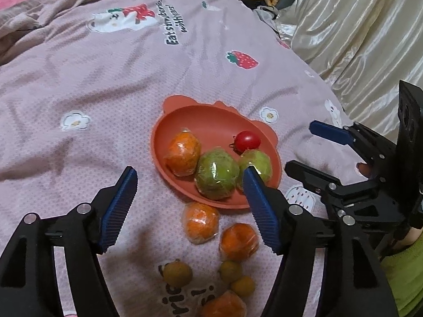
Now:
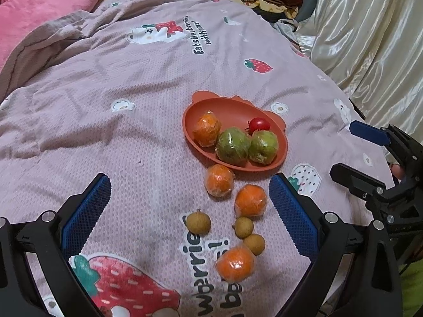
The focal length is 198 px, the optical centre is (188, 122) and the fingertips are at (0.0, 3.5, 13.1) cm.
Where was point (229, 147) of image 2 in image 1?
[213, 181]
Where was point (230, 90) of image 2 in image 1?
[210, 91]
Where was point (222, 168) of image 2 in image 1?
[205, 210]
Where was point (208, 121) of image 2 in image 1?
[185, 146]
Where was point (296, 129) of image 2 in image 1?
[288, 142]
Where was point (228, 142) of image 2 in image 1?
[211, 174]
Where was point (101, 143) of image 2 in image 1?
[52, 173]
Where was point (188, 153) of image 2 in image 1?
[159, 185]
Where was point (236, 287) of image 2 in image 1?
out of view
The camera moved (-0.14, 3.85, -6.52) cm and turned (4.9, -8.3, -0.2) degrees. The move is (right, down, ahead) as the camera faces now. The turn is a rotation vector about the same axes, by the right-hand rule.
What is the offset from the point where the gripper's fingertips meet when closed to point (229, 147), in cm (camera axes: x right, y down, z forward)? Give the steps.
In image 1: (213, 181)
Lens distortion: small
Without the rotation = (213, 181) rotated by (-4.9, 8.3, 0.2) degrees = (244, 202)
Shift in y = 202 - 147 = 55 px
Pixels from centre = 202 - 122 = 80 px
Depth = (focal length * move down - pixels from centre * move ahead) / shift = (198 * 3.85 - 80 * (-6.52)) / 55 = (762.3 - (-521.6)) / 55 = 1283.9 / 55 = 23.3 cm
Right of the camera = (x - centre x) * depth / focal length = (229 - 188) * 23.3 / 198 = 4.8 cm
Down from the camera = (y - centre y) * depth / focal length = (147 - 122) * 23.3 / 198 = 2.9 cm
From the fingertips = (right, down, depth) - fingertips = (4.8, 2.9, 23.3) - (0.0, 3.5, 13.1) = (4.8, -0.6, 10.2) cm
Between the fingers? no
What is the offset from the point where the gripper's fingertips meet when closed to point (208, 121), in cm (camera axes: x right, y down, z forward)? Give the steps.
In image 1: (185, 146)
Lens distortion: small
Without the rotation = (185, 146) rotated by (-4.9, 8.3, 0.2) degrees = (214, 164)
Shift in y = 164 - 121 = 43 px
Pixels from centre = 164 - 122 = 42 px
Depth = (focal length * move down - pixels from centre * move ahead) / shift = (198 * 3.85 - 42 * (-6.52)) / 43 = (762.3 - (-273.84)) / 43 = 1036.14 / 43 = 24.1 cm
Right of the camera = (x - centre x) * depth / focal length = (208 - 188) * 24.1 / 198 = 2.4 cm
Down from the camera = (y - centre y) * depth / focal length = (121 - 122) * 24.1 / 198 = -0.1 cm
From the fingertips = (right, down, depth) - fingertips = (2.4, -0.1, 24.1) - (0.0, 3.5, 13.1) = (2.4, -3.6, 11.0) cm
Between the fingers? no
